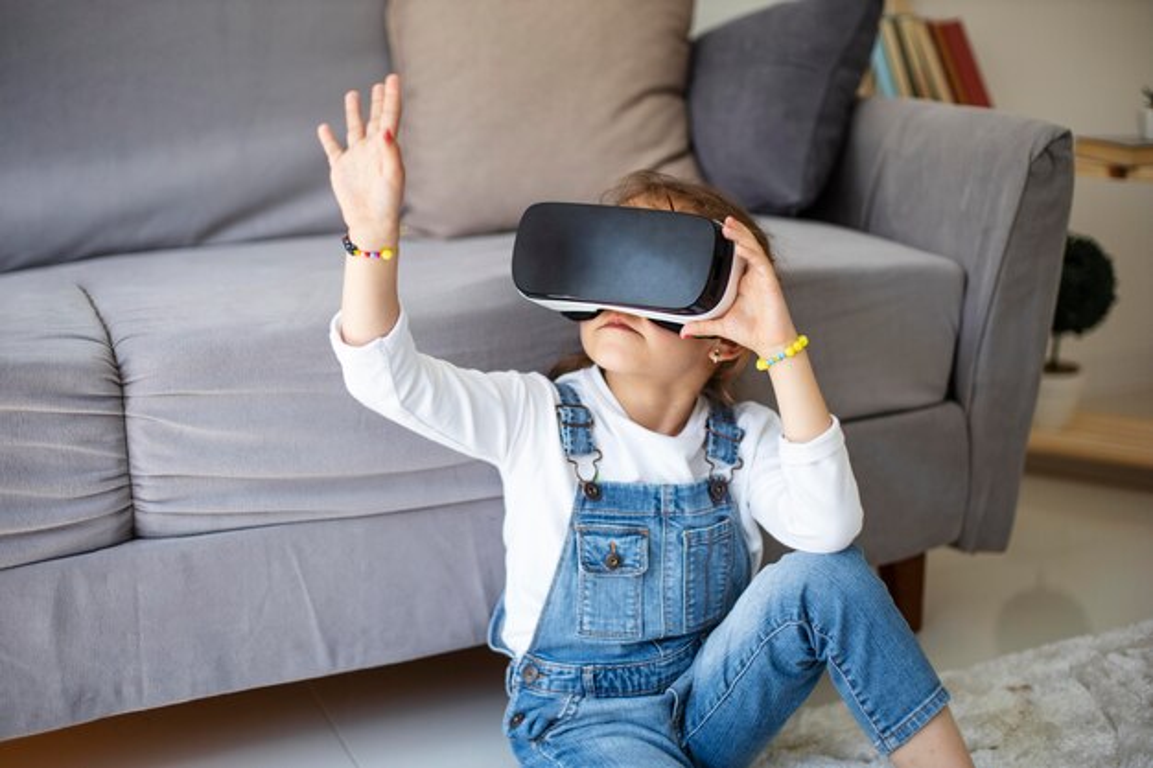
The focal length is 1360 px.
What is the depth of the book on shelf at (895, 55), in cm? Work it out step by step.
Endpoints: (886, 15), (907, 97)
Real span ≈ 15.7 cm
Span in the image = √((907 − 886)² + (97 − 15)²) = 85 px
Depth = focal length × real span / span in the image = 1360 × 15.7 / 85 = 251.2 cm
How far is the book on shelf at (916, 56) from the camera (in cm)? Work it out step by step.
Endpoints: (907, 13), (920, 97)
Real span ≈ 15.8 cm
Span in the image = √((920 − 907)² + (97 − 13)²) = 85 px
Depth = focal length × real span / span in the image = 1360 × 15.8 / 85 = 252.8 cm
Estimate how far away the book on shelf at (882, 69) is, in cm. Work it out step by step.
Endpoints: (877, 36), (893, 97)
Real span ≈ 11.8 cm
Span in the image = √((893 − 877)² + (97 − 36)²) = 63 px
Depth = focal length × real span / span in the image = 1360 × 11.8 / 63 = 254.7 cm
